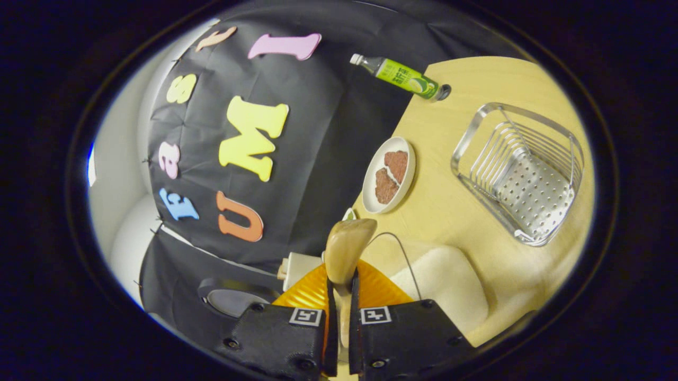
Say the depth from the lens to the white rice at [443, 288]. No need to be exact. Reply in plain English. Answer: Close to 145 mm.
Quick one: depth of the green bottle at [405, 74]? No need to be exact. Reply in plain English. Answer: 243 mm or so.
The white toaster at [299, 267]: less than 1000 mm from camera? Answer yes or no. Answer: Yes.
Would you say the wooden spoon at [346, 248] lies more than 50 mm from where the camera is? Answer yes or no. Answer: Yes.
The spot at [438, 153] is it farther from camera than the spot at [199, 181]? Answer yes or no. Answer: No.
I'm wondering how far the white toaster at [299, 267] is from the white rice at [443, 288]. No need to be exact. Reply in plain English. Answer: I'd say 545 mm.
